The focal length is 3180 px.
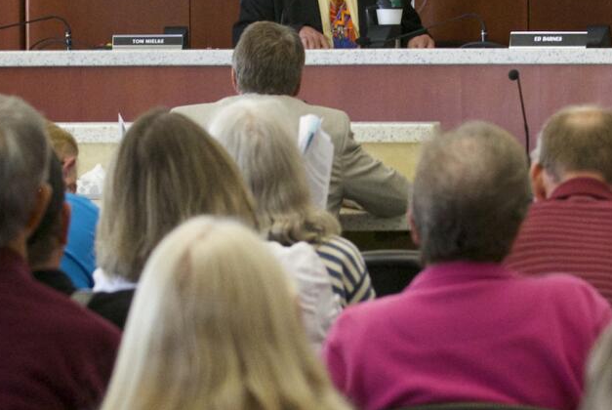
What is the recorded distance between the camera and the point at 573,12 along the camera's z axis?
53.9 ft

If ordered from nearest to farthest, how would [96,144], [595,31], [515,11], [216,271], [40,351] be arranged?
[216,271], [40,351], [96,144], [595,31], [515,11]

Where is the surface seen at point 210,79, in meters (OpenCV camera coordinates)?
(-0.35, -0.45, 11.51)

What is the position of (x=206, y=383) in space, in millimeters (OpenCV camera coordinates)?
(-98, 175, 3132)

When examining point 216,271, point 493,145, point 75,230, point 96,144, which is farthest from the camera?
point 96,144

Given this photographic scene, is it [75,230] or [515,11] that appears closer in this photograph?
[75,230]

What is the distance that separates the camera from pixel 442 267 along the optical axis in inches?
180

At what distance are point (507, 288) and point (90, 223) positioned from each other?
2.23 meters

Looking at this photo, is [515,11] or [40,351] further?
[515,11]

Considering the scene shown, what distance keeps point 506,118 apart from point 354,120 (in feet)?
1.94

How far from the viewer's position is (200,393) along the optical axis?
3.13 metres

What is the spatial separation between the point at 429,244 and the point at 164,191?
0.66 meters

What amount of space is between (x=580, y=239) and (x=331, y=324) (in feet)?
1.75

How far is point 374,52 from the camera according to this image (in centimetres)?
1121

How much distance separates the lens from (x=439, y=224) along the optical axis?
15.3 feet

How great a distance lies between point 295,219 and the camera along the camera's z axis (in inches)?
228

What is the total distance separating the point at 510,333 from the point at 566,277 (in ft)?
0.83

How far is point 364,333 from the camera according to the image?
172 inches

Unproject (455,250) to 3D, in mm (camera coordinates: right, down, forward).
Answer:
(217, 66, 4624)

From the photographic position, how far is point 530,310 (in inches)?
173

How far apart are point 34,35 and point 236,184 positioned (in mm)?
11993

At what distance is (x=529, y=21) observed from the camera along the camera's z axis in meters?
16.5

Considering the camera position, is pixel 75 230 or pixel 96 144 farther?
pixel 96 144
